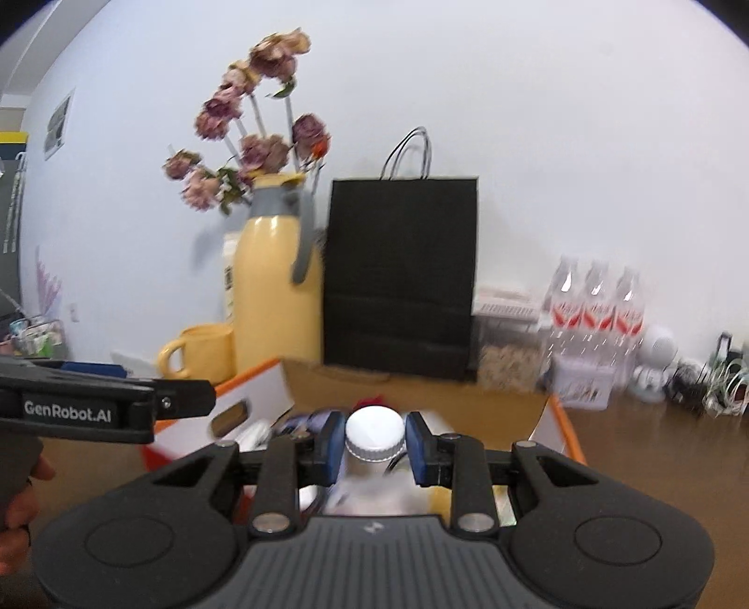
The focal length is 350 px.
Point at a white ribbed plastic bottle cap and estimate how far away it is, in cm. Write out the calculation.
Position in the image: (375, 430)
Edge pixels: (375, 405), (375, 462)
Size in pixels = 462 - 405 = 57 px
Real size ≈ 2.3 cm
Depth = focal length · real size / size in pixels = 350 · 2.3 / 57 = 14.1 cm
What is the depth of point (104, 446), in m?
0.297
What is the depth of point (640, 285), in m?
0.479
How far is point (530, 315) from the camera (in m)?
0.449
